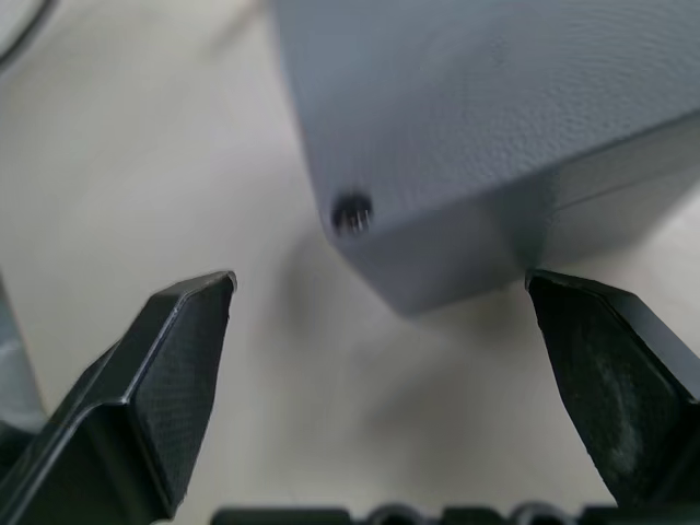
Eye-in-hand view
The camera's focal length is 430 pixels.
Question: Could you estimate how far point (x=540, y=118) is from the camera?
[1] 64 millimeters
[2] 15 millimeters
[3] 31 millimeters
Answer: 1

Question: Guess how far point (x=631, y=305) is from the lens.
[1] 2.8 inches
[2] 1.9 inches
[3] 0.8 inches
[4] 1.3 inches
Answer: 1

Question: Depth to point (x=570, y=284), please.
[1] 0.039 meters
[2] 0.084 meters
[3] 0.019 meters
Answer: 2

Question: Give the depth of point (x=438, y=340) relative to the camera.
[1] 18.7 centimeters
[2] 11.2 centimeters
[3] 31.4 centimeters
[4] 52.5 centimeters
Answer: 2

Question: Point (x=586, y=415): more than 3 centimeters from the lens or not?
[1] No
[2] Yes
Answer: 2

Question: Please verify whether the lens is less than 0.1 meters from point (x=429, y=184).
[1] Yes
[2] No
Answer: 1

